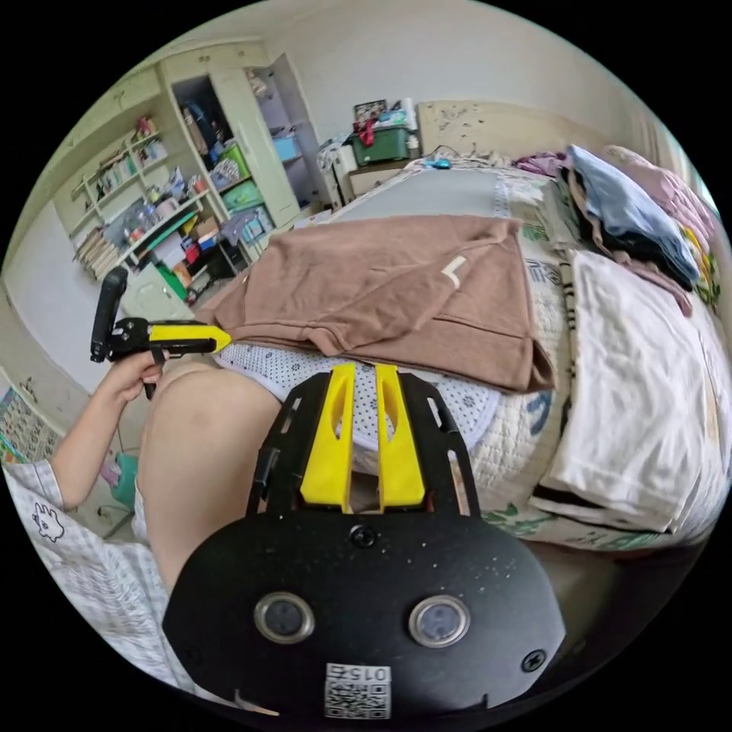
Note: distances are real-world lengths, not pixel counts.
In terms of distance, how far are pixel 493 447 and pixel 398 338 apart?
15.4 cm

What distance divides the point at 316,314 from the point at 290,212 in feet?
9.51

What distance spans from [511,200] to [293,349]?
888 mm

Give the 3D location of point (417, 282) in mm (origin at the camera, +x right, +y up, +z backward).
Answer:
(66, 112, -256)

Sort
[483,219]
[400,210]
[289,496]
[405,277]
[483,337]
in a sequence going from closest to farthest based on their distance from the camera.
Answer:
[289,496] → [483,337] → [405,277] → [483,219] → [400,210]

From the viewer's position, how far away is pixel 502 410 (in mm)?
191

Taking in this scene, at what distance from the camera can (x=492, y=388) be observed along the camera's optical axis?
0.643 feet

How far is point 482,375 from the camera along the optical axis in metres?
0.20

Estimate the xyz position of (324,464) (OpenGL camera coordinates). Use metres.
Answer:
(-0.014, -0.032, -0.067)

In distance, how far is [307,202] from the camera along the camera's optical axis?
254.0 centimetres

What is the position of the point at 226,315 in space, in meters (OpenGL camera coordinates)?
(-0.269, 0.106, -0.355)

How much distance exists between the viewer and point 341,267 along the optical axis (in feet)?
1.09

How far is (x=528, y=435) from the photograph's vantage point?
0.17m

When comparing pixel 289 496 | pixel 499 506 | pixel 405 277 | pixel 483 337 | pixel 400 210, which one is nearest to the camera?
pixel 289 496

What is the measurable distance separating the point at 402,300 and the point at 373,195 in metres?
0.88

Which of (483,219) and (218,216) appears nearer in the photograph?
(483,219)

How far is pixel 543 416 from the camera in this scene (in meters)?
0.18

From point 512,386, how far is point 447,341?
8.4 centimetres

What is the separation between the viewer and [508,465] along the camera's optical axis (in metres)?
0.17

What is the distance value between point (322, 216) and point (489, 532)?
250.8 cm

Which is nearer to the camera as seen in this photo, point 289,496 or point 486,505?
point 289,496

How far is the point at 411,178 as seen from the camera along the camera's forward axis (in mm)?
922

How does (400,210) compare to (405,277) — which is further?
(400,210)
